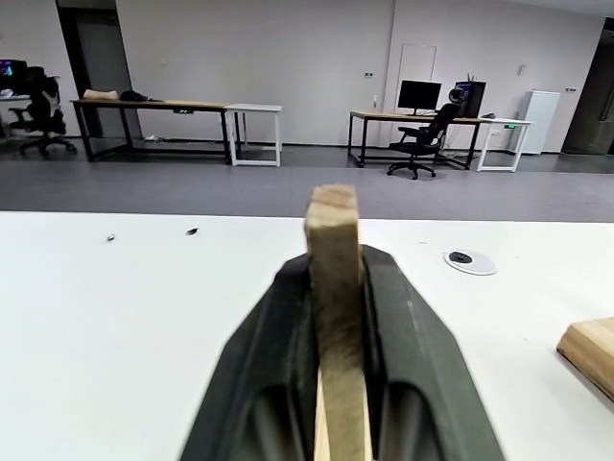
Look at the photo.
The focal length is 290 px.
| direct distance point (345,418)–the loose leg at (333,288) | 47 mm |
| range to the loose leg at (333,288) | 73 mm |
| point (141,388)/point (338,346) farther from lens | Point (141,388) |
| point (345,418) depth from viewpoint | 91 mm |
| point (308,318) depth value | 69 mm |
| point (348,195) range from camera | 82 mm |
